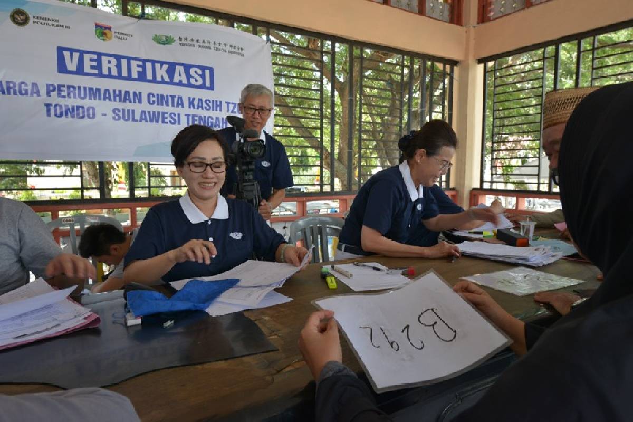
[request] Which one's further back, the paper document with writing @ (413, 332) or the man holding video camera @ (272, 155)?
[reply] The man holding video camera is further.
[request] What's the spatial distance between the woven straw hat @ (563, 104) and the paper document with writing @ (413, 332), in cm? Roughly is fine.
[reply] Straight line: 76 cm.
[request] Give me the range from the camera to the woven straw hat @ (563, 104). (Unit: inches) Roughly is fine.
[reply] Close to 48 in.
